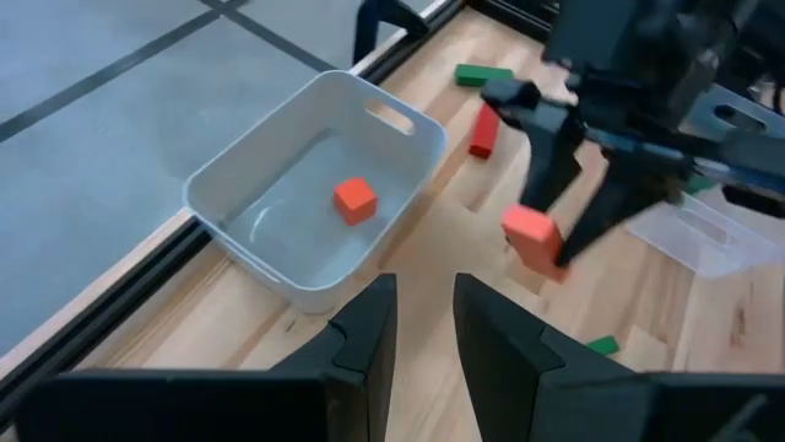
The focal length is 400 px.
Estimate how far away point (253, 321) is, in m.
0.322
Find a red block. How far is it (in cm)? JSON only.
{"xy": [486, 128], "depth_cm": 45.7}
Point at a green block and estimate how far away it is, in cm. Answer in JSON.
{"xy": [472, 74], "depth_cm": 50.3}
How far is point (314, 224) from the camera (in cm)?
37.2
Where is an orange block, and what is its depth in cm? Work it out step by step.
Position in the image: (352, 197)
Endpoints: (346, 181), (365, 219)
Size in pixels = sqrt((365 - 346)^2 + (219 - 181)^2) = 42 px
True size: about 4.0 cm
Distance = focal length * true size / size in pixels = 400 * 4.0 / 42 = 38.1 cm
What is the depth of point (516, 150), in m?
0.464
